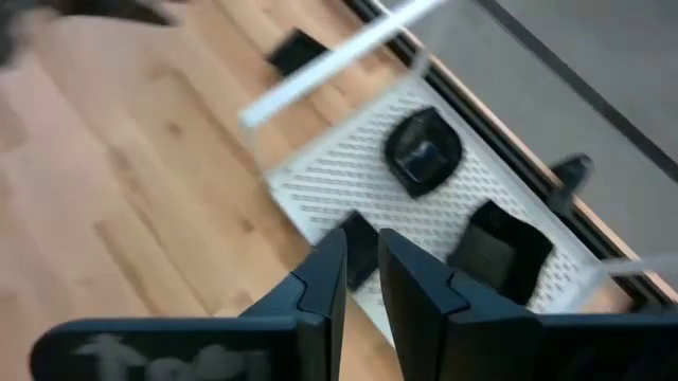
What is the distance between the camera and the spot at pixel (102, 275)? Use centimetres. 34.8 cm.
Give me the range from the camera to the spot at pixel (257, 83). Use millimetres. 423 mm.
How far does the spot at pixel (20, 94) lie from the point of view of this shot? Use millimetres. 399 mm.
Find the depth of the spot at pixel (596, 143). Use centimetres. 139.5 cm.
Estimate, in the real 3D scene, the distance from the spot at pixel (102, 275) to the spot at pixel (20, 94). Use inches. 9.6 in.
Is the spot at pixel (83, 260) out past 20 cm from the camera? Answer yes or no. Yes.
